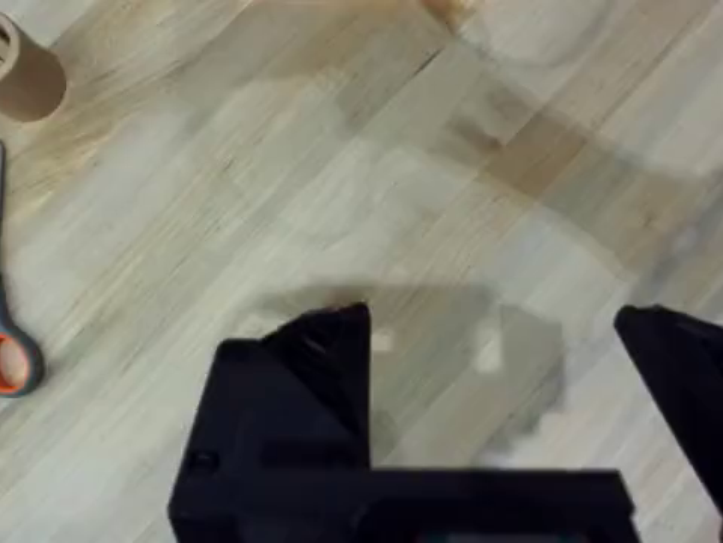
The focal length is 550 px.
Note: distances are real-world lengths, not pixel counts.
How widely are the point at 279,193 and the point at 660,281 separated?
0.971 ft

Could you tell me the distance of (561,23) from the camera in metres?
0.438

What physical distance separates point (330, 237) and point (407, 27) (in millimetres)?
180

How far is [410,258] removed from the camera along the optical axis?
1.361ft

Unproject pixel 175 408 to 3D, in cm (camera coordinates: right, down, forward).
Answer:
(-13.6, 10.0, 40.3)

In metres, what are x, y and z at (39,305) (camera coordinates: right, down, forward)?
(-0.242, 0.026, 0.416)

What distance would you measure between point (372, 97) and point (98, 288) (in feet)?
0.840

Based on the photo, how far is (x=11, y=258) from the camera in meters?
0.421

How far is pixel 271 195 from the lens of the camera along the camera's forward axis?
423 millimetres

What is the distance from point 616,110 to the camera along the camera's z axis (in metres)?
0.428

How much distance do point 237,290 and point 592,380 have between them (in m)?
0.272

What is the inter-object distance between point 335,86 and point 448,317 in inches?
7.90

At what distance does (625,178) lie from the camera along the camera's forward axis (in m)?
0.420

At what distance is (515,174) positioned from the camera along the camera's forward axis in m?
0.422

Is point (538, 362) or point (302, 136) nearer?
point (538, 362)

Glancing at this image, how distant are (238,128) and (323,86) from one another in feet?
0.243

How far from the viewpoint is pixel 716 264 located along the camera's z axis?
1.348 feet

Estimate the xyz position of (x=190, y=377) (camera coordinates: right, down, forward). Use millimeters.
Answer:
(-126, 78, 406)

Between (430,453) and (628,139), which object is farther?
(628,139)

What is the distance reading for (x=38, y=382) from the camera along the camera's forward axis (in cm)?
40.6

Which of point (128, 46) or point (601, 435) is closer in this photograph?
point (601, 435)
